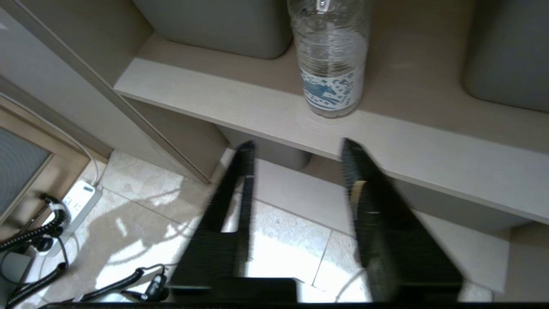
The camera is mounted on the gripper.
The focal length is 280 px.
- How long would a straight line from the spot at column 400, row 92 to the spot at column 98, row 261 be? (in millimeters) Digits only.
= 901
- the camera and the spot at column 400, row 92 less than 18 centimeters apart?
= no
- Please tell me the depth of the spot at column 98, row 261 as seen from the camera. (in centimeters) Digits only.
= 80.9
